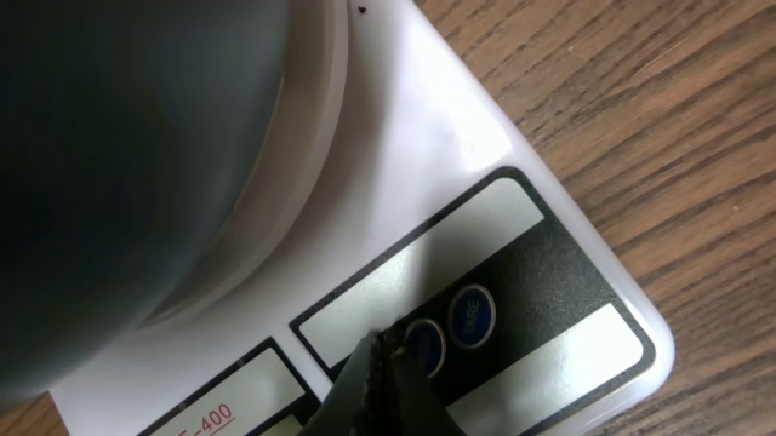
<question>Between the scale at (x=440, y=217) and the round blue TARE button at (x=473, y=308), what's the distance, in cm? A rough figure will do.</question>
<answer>2 centimetres</answer>
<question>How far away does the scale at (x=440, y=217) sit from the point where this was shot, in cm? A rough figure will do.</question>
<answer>9 centimetres</answer>
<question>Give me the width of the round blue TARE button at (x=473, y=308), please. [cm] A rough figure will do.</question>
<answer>1 centimetre</answer>
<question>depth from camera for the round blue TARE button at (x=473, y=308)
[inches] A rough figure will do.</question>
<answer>4 inches</answer>
